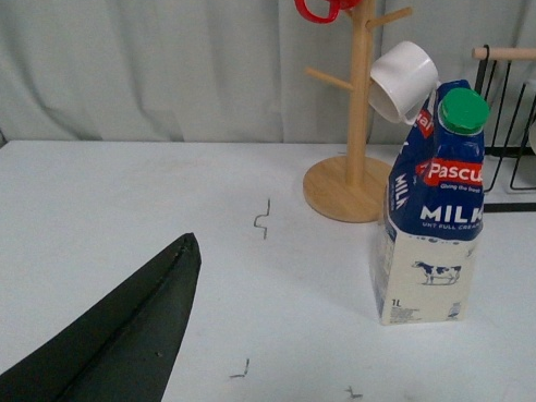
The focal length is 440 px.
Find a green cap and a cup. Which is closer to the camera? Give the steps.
Green cap: pixel (463, 110), depth ≈ 28.2 cm
Cup: pixel (405, 74), depth ≈ 47.0 cm
Depths: 28.2 < 47.0
Closer: green cap
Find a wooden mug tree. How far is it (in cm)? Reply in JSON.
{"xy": [342, 186], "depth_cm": 53.3}
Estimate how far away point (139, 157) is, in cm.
60.5
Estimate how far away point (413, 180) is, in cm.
32.4
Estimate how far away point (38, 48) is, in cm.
54.0
